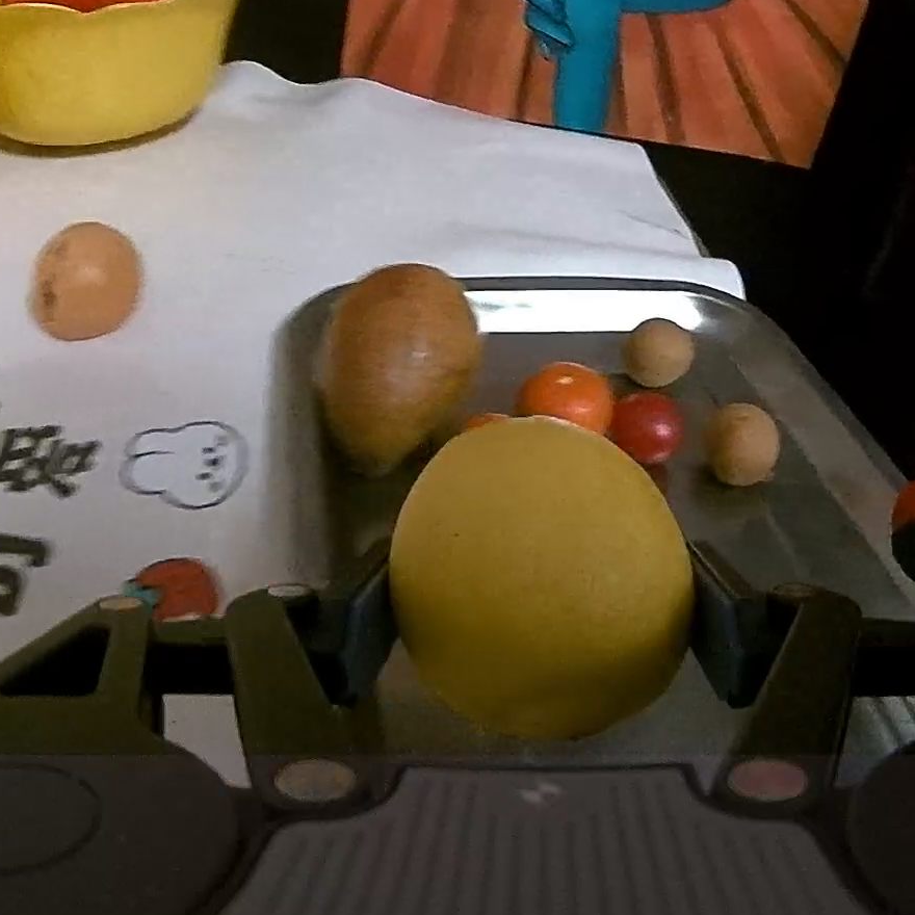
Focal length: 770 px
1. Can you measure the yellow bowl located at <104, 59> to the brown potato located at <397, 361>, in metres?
~0.283 metres
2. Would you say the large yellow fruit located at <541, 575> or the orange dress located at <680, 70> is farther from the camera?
The orange dress lies farther out.
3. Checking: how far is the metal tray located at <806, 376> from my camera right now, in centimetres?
The camera is 30.6 centimetres from the metal tray located at <806, 376>.
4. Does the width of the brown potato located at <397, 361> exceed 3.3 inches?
no
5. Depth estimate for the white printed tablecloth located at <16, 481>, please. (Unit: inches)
It's about 7.9 inches away.
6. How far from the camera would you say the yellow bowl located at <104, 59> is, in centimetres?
Maybe 34.5 centimetres.
